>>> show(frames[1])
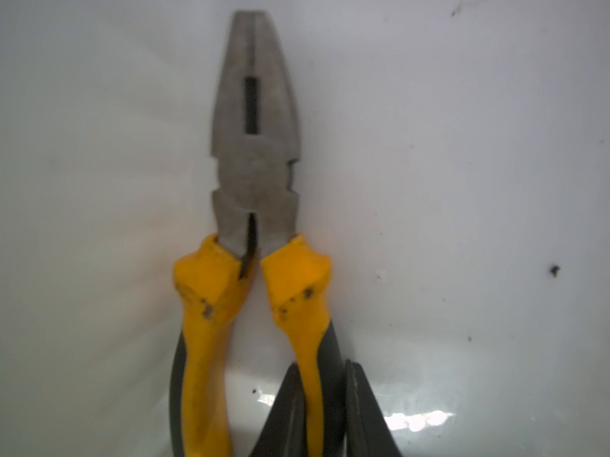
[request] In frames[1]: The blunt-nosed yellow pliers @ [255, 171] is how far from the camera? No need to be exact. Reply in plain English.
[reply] Maybe 7 centimeters.
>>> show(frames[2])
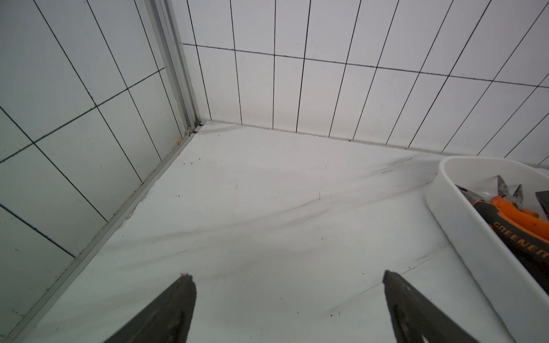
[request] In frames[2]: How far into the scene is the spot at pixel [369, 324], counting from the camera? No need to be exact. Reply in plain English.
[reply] About 19 centimeters.
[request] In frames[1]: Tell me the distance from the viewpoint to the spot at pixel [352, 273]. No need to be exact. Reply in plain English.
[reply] Somewhere near 9 centimeters.
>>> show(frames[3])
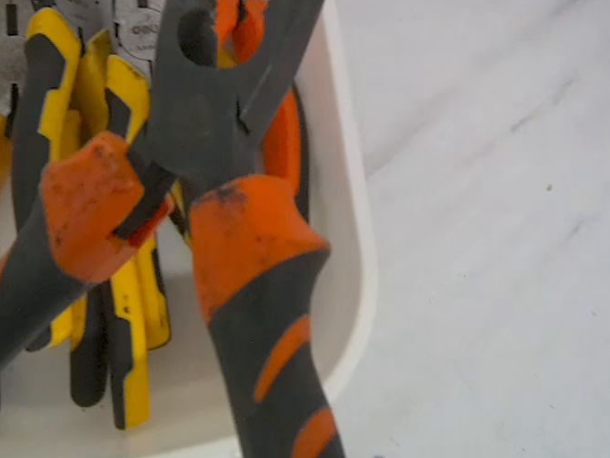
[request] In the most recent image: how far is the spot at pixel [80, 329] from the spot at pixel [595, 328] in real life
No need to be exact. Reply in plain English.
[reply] ~22 centimeters
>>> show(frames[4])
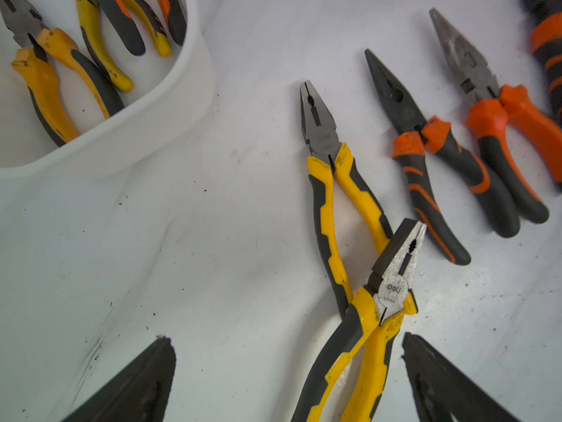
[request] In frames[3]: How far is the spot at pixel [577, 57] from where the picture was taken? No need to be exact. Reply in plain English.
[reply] Depth: 31 centimeters.
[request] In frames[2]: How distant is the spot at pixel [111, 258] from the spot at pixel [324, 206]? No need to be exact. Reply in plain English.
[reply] 27 centimeters
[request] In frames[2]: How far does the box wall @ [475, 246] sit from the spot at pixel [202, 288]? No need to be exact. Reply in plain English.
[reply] Roughly 32 centimeters.
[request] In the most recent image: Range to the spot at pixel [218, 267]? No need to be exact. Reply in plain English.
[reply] It's roughly 18 centimeters from the lens.
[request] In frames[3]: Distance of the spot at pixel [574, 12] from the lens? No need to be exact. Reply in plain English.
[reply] Somewhere near 31 centimeters.
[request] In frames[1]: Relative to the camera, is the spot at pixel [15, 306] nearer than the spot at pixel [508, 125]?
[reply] Nope.
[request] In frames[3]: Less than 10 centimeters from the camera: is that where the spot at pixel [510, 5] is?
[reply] Nope.
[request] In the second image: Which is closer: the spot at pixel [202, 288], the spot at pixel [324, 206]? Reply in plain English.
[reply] The nearer one is the spot at pixel [202, 288].
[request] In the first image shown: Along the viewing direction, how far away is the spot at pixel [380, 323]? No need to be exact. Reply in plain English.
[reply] I'd estimate 9 centimeters.
